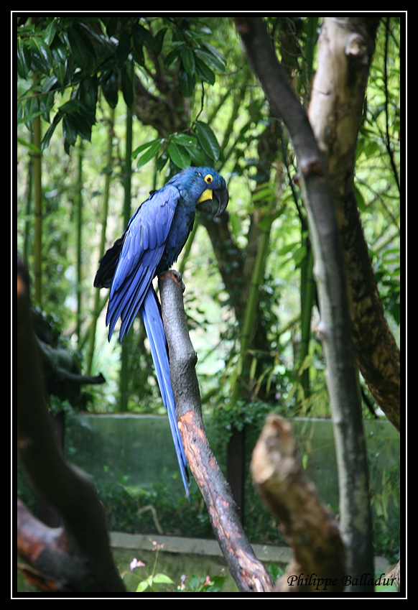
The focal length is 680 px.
[request] From this vantage point, how far off is the parrot?
[reply] Along the camera's viewing axis, the parrot is 1.60 m out.
[request] Which object lies further away from the lens, the spot at (199,180) or the spot at (360,308)?
[reply] For the spot at (199,180) versus the spot at (360,308), the deeper object is the spot at (199,180).
[request] please estimate depth for the spot at (355,78)
[reply] The estimated depth of the spot at (355,78) from the camera is 0.87 m.
[request] Need depth of the spot at (252,429) from the camera.
[reply] The scene depth at the spot at (252,429) is 2.30 m.
[request] Report the point-to-point distance between the parrot at (151,261) and the spot at (355,78).
[reply] The distance from the parrot at (151,261) to the spot at (355,78) is 0.82 m.
